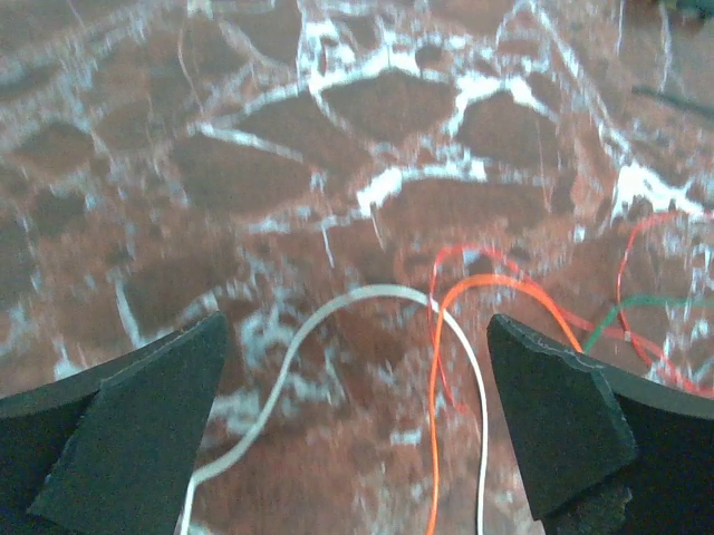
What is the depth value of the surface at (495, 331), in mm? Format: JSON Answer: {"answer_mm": 146}
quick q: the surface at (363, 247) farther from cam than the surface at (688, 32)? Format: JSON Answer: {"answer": false}
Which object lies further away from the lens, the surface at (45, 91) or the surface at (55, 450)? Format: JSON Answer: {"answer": "surface at (45, 91)"}
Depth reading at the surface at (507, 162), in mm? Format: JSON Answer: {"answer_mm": 265}
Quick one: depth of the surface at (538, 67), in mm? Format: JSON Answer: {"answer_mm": 302}
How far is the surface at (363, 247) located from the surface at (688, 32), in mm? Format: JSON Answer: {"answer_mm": 348}
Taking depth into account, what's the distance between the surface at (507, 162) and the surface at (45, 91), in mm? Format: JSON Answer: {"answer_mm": 257}
